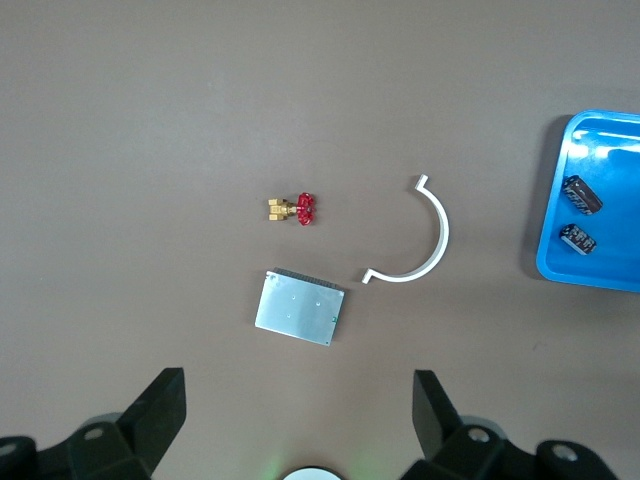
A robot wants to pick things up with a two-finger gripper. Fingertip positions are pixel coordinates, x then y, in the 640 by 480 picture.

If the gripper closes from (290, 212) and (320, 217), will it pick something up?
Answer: Yes

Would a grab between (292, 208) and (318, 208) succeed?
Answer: Yes

